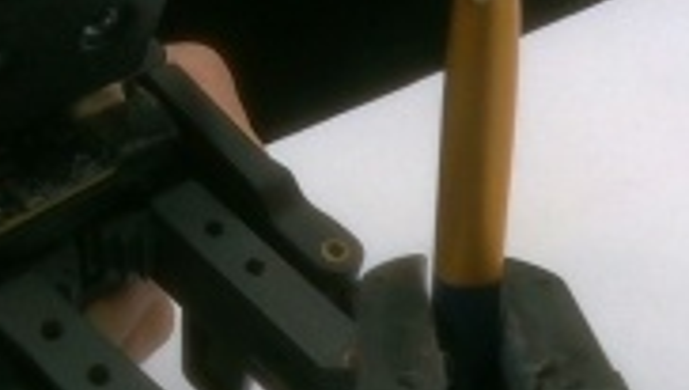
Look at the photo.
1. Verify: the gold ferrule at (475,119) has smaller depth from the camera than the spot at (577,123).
yep
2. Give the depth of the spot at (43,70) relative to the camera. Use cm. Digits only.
13.2
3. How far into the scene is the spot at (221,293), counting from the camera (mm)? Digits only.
140
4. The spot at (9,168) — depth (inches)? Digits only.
5.1
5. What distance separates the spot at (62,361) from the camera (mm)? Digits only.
115
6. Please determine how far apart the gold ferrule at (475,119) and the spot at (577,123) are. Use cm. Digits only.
33.7
